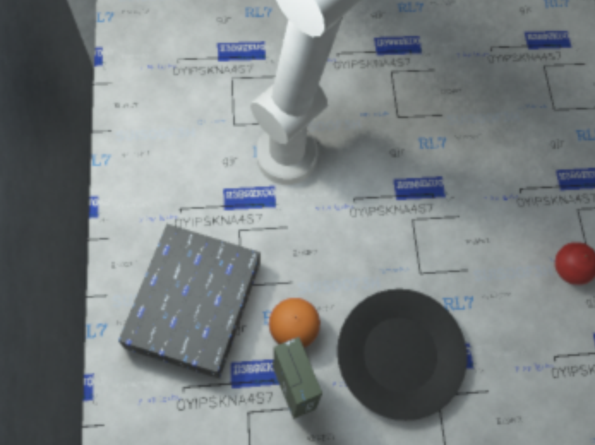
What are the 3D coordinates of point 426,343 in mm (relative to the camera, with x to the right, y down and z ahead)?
(209, 195, 1255)

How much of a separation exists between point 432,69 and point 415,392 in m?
0.603

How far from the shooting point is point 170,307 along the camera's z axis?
1.206 m

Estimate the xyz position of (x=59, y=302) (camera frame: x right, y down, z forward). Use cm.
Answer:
(-49.5, 16.5, 165.3)

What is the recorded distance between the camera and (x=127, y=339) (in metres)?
1.187

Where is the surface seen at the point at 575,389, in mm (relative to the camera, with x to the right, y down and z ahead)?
(447, 268, 1240)

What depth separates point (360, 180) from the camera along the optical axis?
135.7 centimetres

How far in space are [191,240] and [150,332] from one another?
0.516ft

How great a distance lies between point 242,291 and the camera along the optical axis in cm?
121.8

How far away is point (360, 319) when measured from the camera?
1256 mm

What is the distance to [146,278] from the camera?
4.007 ft

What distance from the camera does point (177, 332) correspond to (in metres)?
1.193

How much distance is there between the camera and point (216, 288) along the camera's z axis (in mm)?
1219

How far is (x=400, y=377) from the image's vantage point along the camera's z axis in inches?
48.61
